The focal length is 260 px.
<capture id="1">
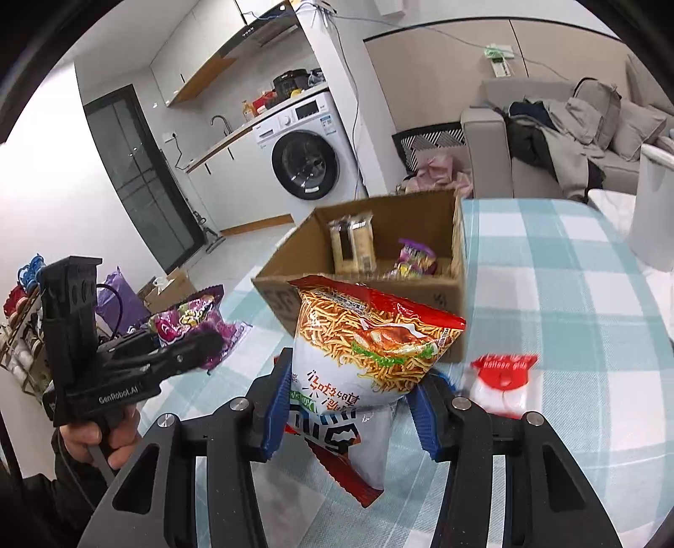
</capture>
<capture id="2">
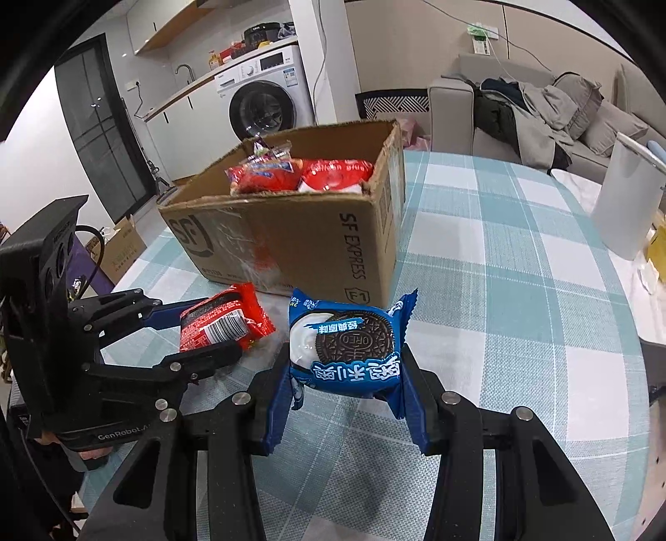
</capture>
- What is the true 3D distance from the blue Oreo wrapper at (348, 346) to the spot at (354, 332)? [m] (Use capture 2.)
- 0.006 m
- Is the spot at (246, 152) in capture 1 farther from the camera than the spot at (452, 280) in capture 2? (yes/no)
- yes
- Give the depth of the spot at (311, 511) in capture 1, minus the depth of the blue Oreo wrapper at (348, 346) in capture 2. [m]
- 0.054 m
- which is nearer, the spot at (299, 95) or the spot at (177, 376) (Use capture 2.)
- the spot at (177, 376)
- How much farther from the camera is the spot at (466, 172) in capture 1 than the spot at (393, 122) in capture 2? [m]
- 1.465 m
